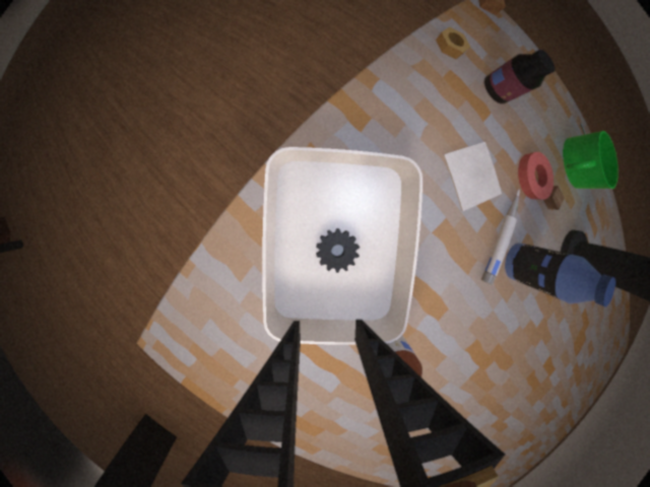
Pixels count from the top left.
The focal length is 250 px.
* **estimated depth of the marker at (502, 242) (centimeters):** 25.1
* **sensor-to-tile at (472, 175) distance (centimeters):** 25.0
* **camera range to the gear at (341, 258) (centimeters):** 24.5
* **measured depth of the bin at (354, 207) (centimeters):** 25.1
